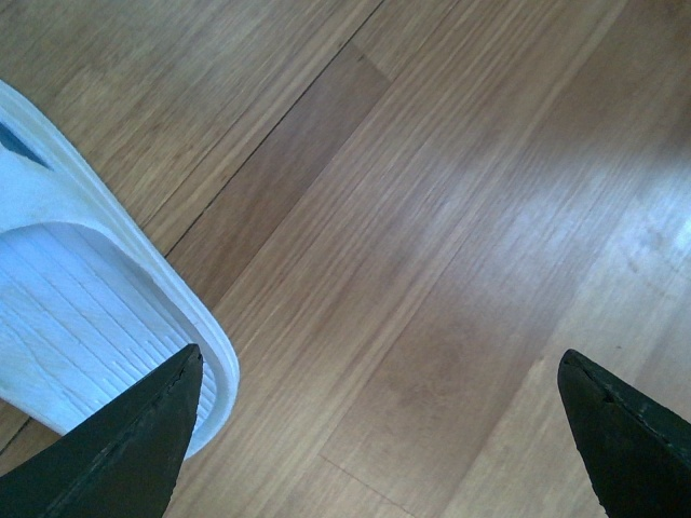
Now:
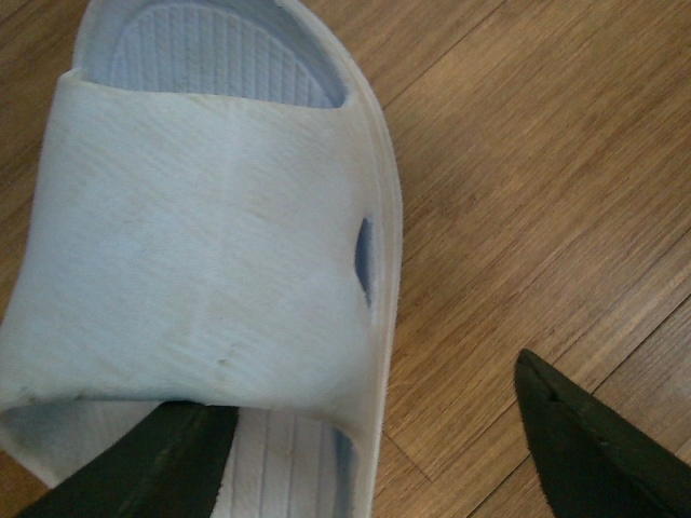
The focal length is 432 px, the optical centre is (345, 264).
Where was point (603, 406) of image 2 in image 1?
on the gripper
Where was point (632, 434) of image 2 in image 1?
on the gripper
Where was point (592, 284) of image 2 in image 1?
[215, 113]
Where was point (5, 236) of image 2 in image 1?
out of view
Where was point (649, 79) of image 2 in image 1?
out of view
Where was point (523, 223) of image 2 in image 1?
[158, 73]
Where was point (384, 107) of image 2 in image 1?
out of view
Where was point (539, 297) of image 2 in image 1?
[178, 124]
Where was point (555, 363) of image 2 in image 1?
[196, 167]
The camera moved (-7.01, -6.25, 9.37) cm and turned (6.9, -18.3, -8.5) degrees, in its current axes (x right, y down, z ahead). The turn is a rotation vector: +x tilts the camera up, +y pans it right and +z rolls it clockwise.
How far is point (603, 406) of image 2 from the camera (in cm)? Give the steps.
Same point in image 1: it moves with the camera, so can't triangulate
Depth ≈ 7.8 cm
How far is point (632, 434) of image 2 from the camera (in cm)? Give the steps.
Same point in image 1: it moves with the camera, so can't triangulate
Depth ≈ 7.1 cm
